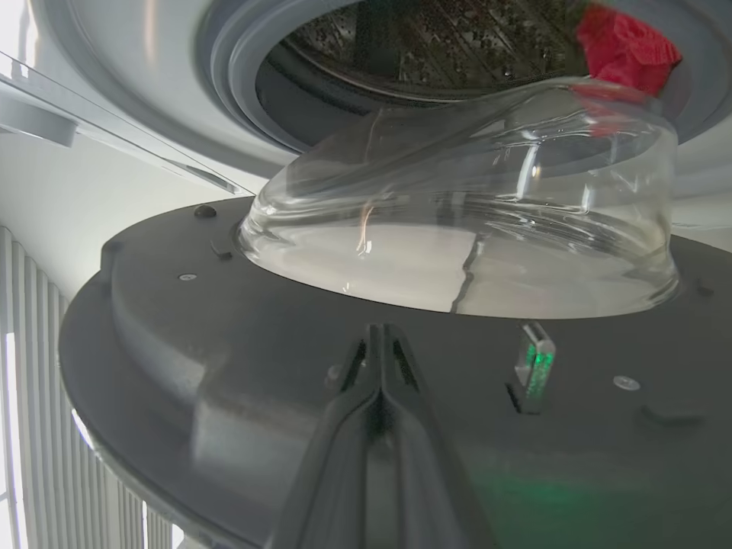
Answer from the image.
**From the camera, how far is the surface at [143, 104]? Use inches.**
About 9.1 in

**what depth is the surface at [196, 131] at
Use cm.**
About 27.9 cm

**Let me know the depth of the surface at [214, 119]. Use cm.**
About 25.8 cm

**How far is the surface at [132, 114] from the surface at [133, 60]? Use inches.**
About 2.5 in

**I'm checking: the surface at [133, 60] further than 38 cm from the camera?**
No

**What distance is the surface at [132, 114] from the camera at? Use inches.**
About 9.2 in

